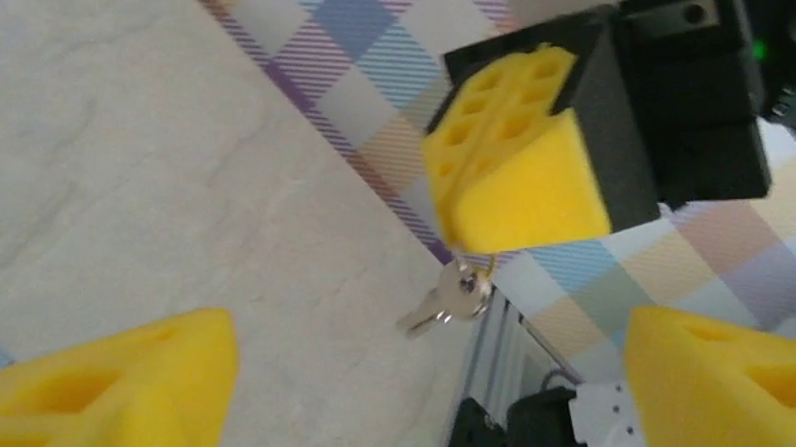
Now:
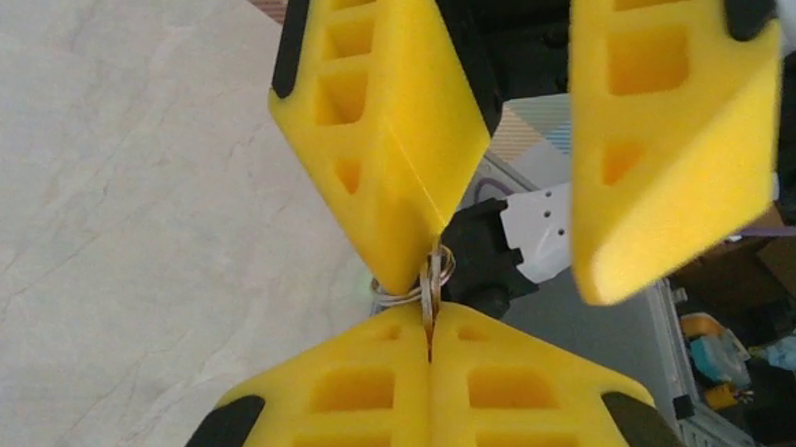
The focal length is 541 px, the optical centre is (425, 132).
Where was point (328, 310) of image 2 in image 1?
out of view
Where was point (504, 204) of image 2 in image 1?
[573, 394]
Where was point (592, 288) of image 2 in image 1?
moved
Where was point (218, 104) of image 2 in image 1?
[314, 254]
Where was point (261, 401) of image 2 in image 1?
on the gripper
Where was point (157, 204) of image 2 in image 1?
[250, 339]
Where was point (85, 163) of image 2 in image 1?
[201, 288]
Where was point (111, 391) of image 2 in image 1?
out of view
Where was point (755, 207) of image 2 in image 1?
moved
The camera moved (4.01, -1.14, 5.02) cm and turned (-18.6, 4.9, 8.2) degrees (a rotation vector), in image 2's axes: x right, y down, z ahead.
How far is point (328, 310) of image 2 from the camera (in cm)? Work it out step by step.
Match in image 1: out of view, so can't triangulate
Depth by eye ≈ 46.6 cm
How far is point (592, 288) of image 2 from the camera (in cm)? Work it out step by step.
Match in image 1: it moved, so can't triangulate
Depth by eye ≈ 6.4 cm
